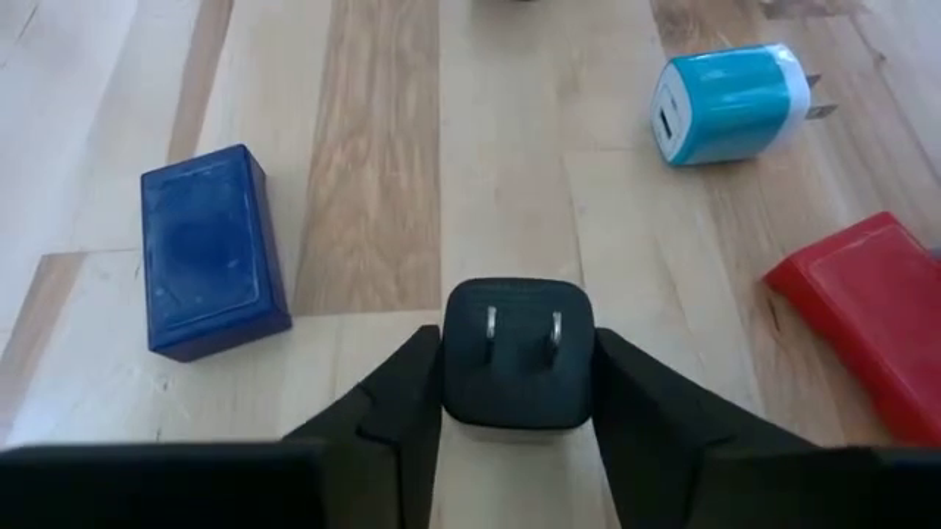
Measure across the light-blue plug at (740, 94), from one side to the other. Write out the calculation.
Physical span ~ 3.4 cm
Opposite edges: (733, 47), (750, 157)
Span in pixels = sqrt((750 - 733)**2 + (157 - 47)**2) = 111 px
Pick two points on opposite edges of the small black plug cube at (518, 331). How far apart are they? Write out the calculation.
Physical span ~ 3.0 cm
Opposite edges: (518, 278), (518, 428)
Span in pixels = 428 - 278 = 150 px
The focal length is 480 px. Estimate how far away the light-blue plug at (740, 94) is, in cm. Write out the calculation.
Distance = focal length * physical span / span in pixels = 480 * 3.4 / 111 = 14.7 cm
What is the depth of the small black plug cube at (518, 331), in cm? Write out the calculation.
Distance = focal length * physical span / span in pixels = 480 * 3.0 / 150 = 9.6 cm
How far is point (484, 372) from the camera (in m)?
0.094
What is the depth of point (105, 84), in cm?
19.0
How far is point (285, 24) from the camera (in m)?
0.200
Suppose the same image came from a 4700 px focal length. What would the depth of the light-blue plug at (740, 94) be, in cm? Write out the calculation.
Distance = focal length * physical span / span in pixels = 4700 * 3.4 / 111 = 144.0 cm
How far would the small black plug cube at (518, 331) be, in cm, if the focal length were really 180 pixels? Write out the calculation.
Distance = focal length * physical span / span in pixels = 180 * 3.0 / 150 = 3.6 cm
